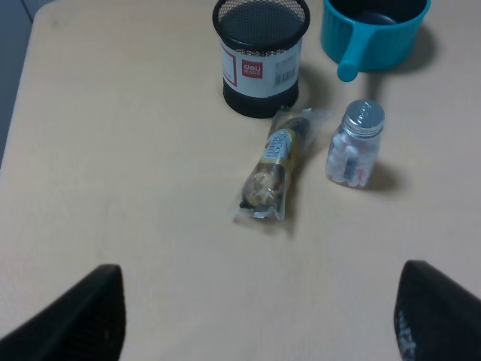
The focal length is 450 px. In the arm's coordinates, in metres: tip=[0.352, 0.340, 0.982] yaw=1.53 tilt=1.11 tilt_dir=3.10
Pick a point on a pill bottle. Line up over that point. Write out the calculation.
Pill bottle: pixel (355, 154)
Spot straight below the gripper: below the image
Offset right in the image: about 0.089 m
Offset up in the image: about 0.210 m
Image right, in the arm's axes = (cos(yaw), sin(yaw)) = (cos(1.53), sin(1.53)) = (0.041, 0.999)
Image up, in the arm's axes = (-sin(yaw), cos(yaw)) = (-0.999, 0.041)
Move = offset right * image right + offset up * image up = 0.089 * (0.041, 0.999) + 0.210 * (-0.999, 0.041) = (-0.206, 0.098) m
Goal = tip + move = (0.352, 0.340) + (-0.206, 0.098) = (0.146, 0.438) m
Distance to move = sqrt((-0.206)^2 + 0.098^2) = 0.228 m
Already lined up (within 0.02 m)? 0.228 >= 0.02, so no
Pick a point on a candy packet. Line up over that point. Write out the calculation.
Candy packet: pixel (274, 168)
Spot straight below the gripper: below the image
Offset right in the image: about 0.021 m
Offset up in the image: about 0.209 m
Image right, in the arm's axes = (cos(yaw), sin(yaw)) = (cos(1.53), sin(1.53)) = (0.041, 0.999)
Image up, in the arm's axes = (-sin(yaw), cos(yaw)) = (-0.999, 0.041)
Move = offset right * image right + offset up * image up = 0.021 * (0.041, 0.999) + 0.209 * (-0.999, 0.041) = (-0.208, 0.030) m
Goal = tip + move = (0.352, 0.340) + (-0.208, 0.030) = (0.144, 0.370) m
Distance to move = sqrt((-0.208)^2 + 0.030^2) = 0.210 m
Already lined up (within 0.02 m)? 0.210 >= 0.02, so no
